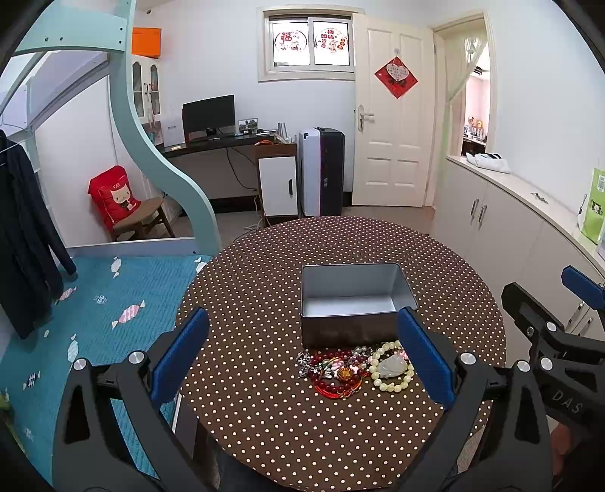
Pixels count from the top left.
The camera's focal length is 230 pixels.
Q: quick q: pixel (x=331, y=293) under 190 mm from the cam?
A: no
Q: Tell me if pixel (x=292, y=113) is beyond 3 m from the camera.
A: no
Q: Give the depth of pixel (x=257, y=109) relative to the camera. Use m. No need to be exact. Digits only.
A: 1.84
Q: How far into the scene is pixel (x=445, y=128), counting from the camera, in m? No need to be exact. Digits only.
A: 1.82
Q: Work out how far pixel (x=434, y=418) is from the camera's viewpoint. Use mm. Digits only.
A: 178
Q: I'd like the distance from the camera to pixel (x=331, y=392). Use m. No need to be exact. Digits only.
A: 0.23
